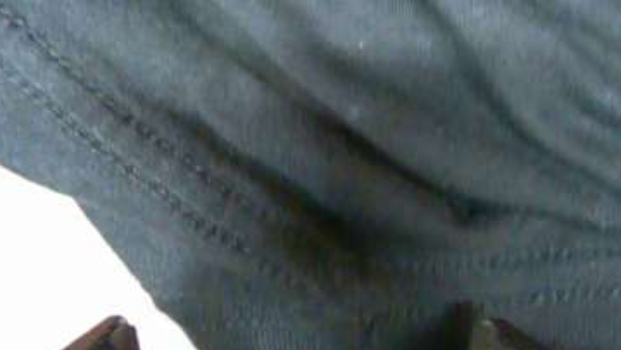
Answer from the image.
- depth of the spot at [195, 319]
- About 4.5 inches
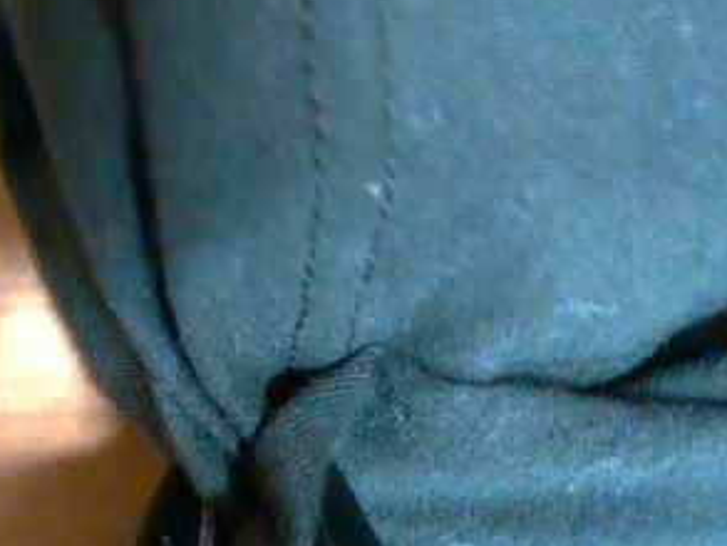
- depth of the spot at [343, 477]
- About 3.5 inches
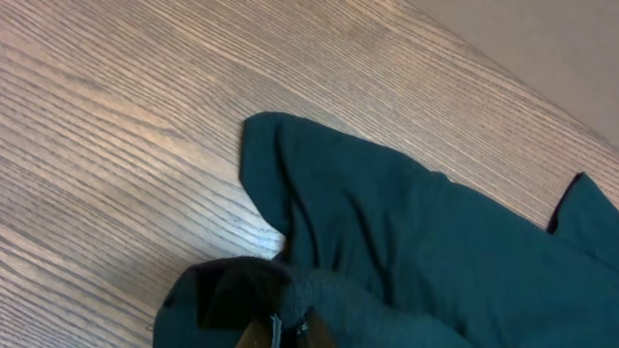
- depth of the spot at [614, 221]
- About 15.9 inches
